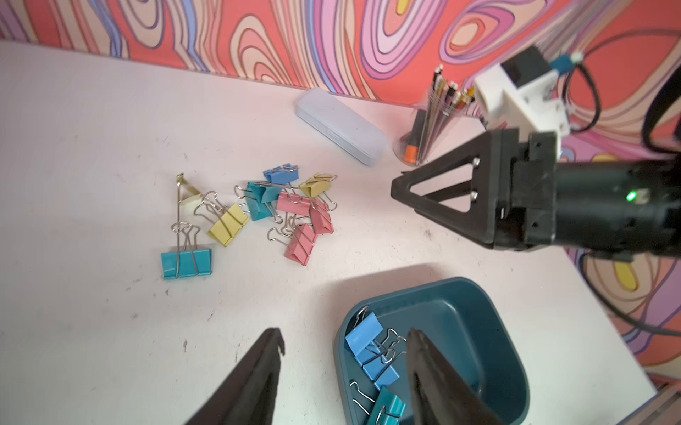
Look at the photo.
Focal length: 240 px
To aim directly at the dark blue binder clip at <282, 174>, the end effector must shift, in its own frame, down.
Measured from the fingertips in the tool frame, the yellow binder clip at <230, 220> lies 15.5 cm to the left, 7.6 cm down and 22.9 cm forward.
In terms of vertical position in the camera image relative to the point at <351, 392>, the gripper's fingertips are further up.
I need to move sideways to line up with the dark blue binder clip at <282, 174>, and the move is 9.8 cm to the left.
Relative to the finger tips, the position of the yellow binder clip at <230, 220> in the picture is higher.
